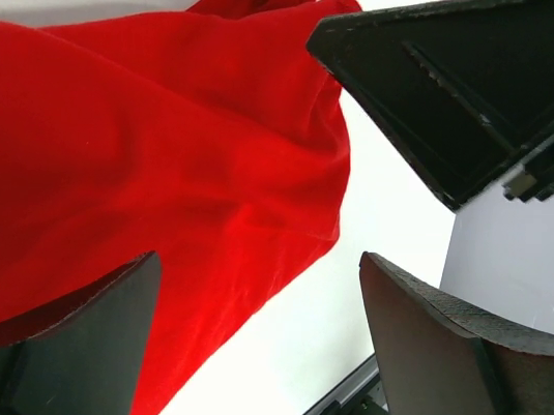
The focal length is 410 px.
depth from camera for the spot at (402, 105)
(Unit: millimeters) It's about 135 millimeters away.
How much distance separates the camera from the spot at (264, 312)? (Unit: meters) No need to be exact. The spot at (264, 312) sits about 0.34 meters away.
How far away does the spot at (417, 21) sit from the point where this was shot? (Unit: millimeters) Estimated at 125 millimeters.
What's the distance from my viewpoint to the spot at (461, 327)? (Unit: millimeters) Looks like 80 millimeters.
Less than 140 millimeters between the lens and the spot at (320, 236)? no
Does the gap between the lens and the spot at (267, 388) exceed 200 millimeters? yes
